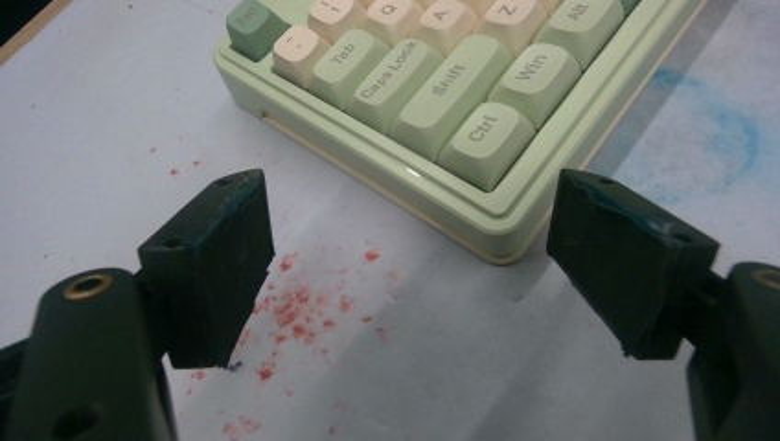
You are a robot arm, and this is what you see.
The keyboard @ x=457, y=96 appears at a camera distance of 11.3 centimetres.
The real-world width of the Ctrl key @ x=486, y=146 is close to 2.3 centimetres.
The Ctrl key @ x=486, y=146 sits 10.4 centimetres from the camera.
